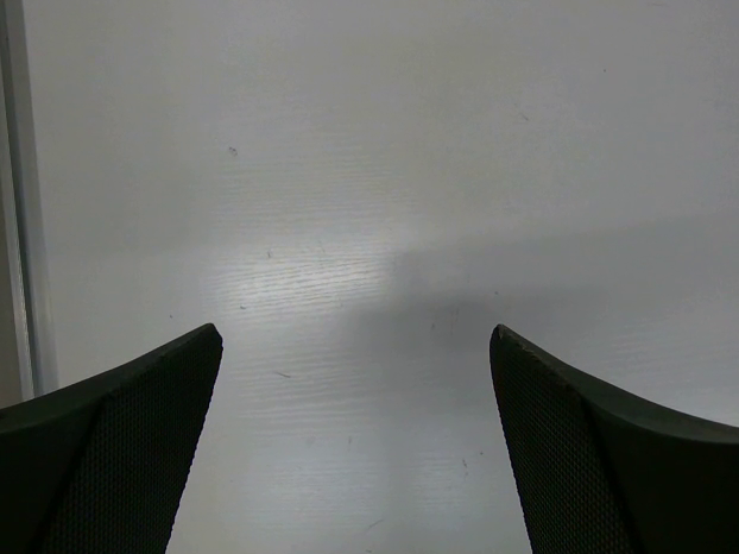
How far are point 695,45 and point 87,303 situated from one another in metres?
0.49

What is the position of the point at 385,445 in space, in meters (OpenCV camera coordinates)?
(0.012, 0.122, 0.339)

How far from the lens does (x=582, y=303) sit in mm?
331

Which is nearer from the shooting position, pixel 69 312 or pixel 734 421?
pixel 734 421

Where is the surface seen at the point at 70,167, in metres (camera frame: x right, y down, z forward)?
(-0.231, -0.085, 0.358)

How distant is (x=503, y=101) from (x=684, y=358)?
0.734ft

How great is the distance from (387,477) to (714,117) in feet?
1.14

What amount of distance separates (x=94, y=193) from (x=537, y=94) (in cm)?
34.0

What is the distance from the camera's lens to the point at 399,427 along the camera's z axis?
0.34 metres

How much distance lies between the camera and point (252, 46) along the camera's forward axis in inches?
13.79

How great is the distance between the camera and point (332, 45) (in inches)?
13.62

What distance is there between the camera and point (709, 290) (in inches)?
12.80

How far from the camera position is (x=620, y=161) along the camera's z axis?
0.33 metres

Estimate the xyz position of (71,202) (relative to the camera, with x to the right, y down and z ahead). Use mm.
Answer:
(-230, -57, 357)

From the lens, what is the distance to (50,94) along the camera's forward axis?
360 millimetres

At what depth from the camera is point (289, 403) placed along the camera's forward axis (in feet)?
1.13

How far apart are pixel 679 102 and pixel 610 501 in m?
0.35

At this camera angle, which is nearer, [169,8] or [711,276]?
[711,276]

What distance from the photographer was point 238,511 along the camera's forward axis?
345 mm

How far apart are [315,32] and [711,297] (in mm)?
344

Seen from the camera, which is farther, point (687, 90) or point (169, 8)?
point (169, 8)
